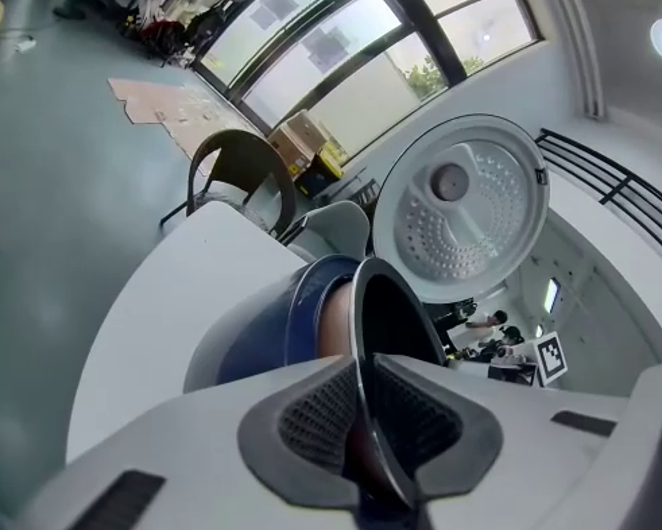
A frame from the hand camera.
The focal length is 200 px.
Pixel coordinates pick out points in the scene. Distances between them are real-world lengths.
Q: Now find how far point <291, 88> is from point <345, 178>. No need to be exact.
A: ~5 feet
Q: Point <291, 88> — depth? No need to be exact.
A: Maybe 8 feet.
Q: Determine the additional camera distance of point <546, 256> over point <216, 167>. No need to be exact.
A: 6 feet farther.
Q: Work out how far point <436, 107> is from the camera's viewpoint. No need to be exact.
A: 7 feet or so.
